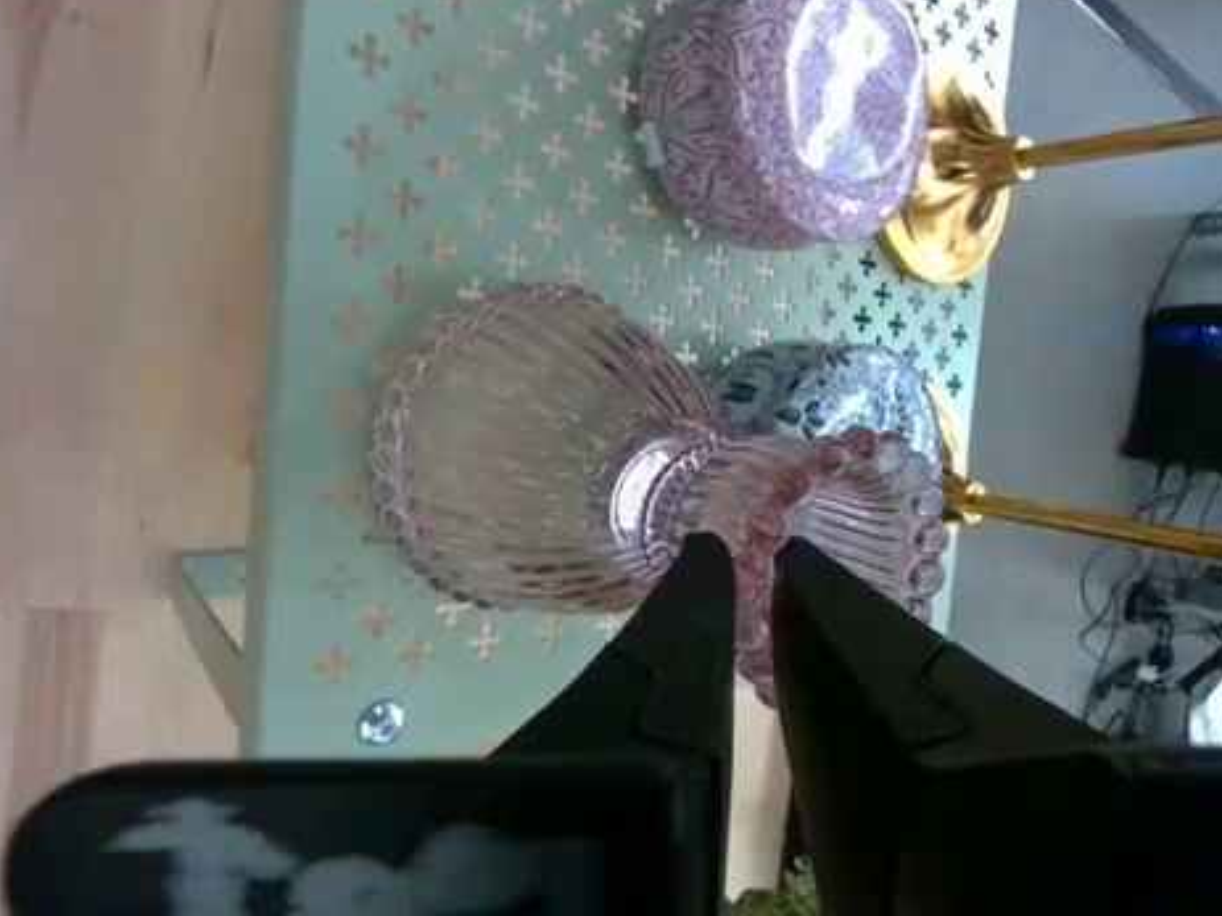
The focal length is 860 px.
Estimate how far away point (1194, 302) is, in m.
2.612
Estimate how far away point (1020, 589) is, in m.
2.229
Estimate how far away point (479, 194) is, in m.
0.165
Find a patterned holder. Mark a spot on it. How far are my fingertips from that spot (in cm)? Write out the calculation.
Where the fingertips would meet: at (767, 581), depth ~ 10.9 cm
Patterned holder: at (785, 120), depth ~ 15.8 cm
Ahead = object depth - fingertip depth = 15.8 - 10.9 = 4.9 cm
Right of the fingertips ~ 0.8 cm
Down from the fingertips ~ -7.6 cm
Total distance = sqrt(ahead**2 + right**2 + down**2) = sqrt(4.9**2 + 0.8**2 + (-7.6)**2) = 9.1 cm
